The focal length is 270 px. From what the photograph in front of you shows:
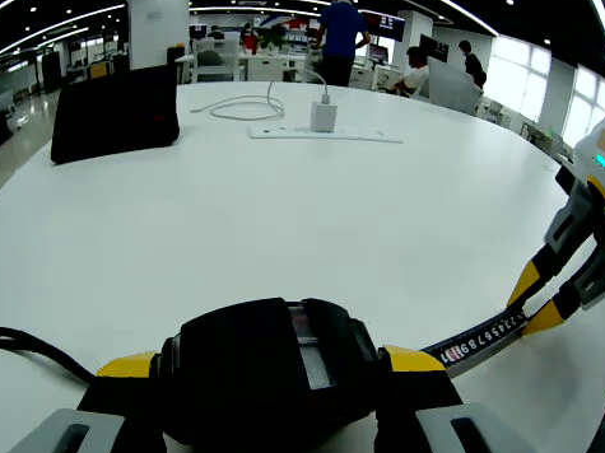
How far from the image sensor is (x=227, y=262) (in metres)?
0.20

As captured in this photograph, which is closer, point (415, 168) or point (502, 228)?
point (502, 228)

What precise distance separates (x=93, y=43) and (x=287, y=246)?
648.6 centimetres

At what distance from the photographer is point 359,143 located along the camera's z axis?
44.9cm

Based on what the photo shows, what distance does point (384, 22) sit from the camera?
2816 mm

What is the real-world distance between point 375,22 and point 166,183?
12.885ft

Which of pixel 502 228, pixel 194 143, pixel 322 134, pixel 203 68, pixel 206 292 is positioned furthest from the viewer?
pixel 203 68

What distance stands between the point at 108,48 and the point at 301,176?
6.17m

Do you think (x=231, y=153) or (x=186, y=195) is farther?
(x=231, y=153)

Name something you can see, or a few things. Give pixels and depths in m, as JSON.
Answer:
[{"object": "black-cased tape measure", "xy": [270, 402], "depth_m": 0.059}]

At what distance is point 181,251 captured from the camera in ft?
0.67

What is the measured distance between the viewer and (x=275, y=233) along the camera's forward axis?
237 millimetres

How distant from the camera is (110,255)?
0.19m

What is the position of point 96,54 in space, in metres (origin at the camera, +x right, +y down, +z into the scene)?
(-4.157, -3.579, 3.468)

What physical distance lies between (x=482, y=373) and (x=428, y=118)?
0.81 meters

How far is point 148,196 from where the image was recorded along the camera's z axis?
25.7 cm

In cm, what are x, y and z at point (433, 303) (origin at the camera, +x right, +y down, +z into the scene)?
(10.6, 6.1, 19.3)

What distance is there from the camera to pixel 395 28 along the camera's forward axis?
9.346 ft
